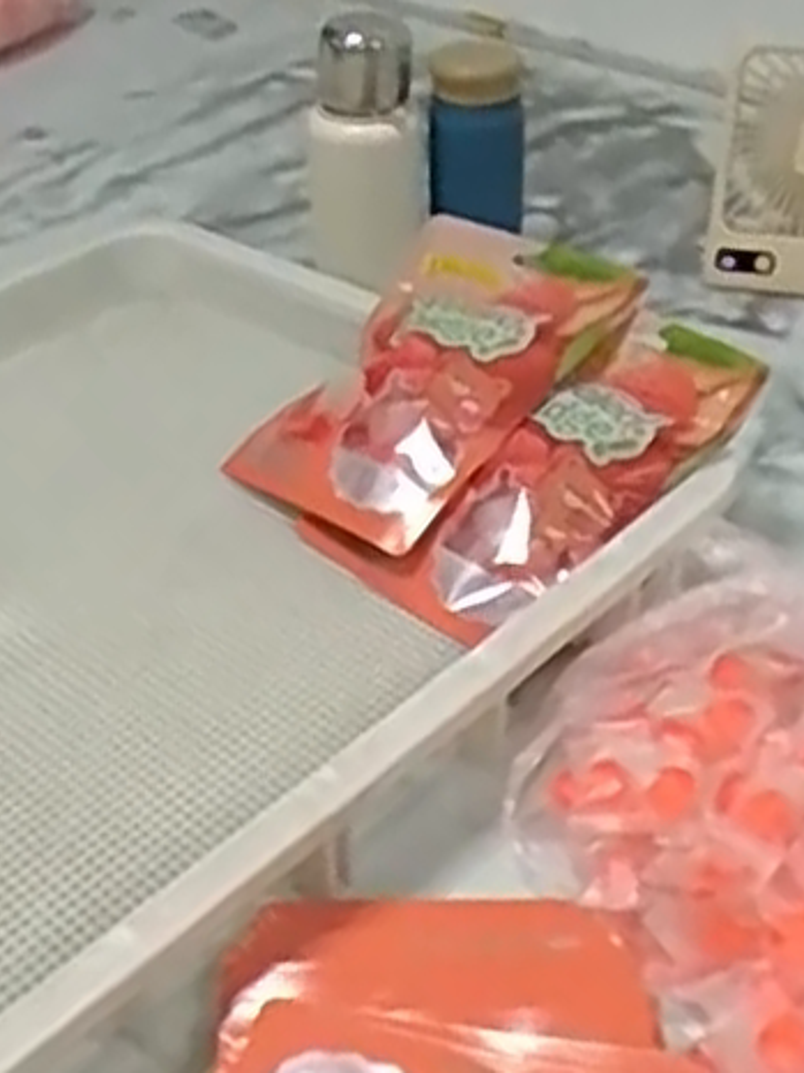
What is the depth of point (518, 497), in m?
0.751
